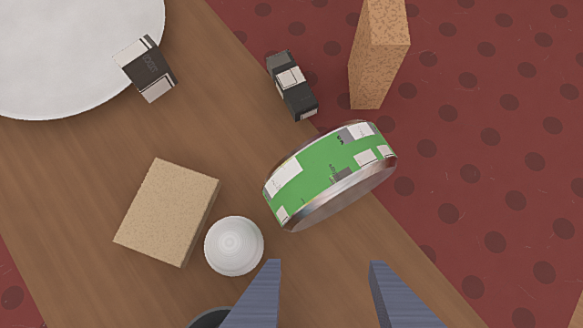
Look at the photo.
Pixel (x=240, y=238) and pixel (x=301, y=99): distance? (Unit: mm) 118
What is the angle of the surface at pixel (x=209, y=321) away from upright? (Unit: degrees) 13
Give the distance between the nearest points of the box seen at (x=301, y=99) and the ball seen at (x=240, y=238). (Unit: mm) 89
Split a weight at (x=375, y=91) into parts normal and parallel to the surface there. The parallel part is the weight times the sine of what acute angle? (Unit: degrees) 90
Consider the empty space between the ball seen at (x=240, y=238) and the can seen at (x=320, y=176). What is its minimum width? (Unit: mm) 16
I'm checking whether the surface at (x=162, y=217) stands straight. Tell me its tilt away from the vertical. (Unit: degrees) 90
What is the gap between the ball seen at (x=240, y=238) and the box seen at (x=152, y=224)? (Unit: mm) 12
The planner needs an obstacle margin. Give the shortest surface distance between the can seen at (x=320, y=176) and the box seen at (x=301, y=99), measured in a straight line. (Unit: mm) 43
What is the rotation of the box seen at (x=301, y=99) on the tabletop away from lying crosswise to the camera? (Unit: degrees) 65
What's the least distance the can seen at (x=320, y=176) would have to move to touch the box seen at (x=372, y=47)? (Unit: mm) 37
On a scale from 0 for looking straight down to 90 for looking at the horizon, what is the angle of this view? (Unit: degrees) 19
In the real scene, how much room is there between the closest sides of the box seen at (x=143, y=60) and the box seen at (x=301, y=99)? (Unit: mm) 76
